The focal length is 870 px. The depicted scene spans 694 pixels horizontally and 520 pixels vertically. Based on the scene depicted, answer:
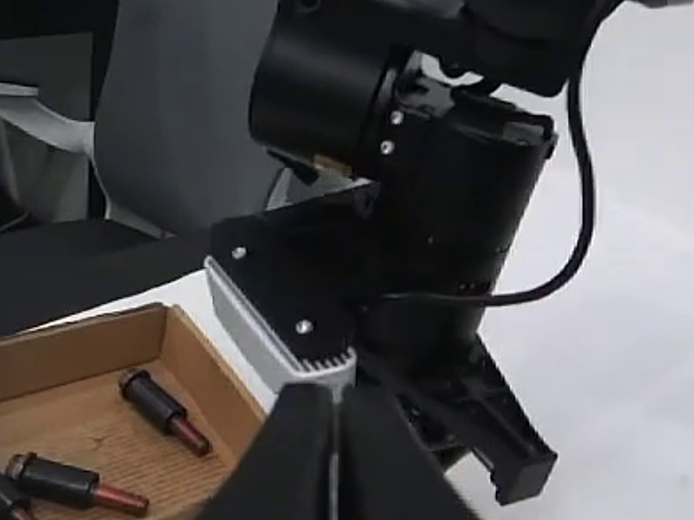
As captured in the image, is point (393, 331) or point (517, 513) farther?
point (517, 513)

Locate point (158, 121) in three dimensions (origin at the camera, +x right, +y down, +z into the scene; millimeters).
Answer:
(-255, -188, 1169)

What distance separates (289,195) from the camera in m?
1.076

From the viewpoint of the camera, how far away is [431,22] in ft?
1.018

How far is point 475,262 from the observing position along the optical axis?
1.078 ft

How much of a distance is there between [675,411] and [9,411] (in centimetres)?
42.2

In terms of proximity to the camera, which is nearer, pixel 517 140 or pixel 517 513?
pixel 517 140

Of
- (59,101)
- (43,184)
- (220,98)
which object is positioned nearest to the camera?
(220,98)

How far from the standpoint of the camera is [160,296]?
636 millimetres

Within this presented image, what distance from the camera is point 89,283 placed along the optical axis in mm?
638

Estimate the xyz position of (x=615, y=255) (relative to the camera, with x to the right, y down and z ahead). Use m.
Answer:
(0.237, -0.004, 0.783)

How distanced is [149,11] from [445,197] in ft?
3.133

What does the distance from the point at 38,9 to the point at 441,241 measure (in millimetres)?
1179

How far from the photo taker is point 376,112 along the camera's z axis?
0.324 meters

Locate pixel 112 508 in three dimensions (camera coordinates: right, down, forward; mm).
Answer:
(-120, 127, 454)

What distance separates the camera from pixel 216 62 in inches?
42.49

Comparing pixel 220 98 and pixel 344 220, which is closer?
pixel 344 220

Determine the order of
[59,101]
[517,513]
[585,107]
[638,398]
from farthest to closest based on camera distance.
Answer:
1. [59,101]
2. [585,107]
3. [638,398]
4. [517,513]

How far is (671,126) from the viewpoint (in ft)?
2.663

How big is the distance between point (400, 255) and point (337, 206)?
3.6 cm

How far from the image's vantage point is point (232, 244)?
31.0 cm

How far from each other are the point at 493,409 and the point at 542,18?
0.142 metres

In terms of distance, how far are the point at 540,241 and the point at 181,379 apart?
381 millimetres
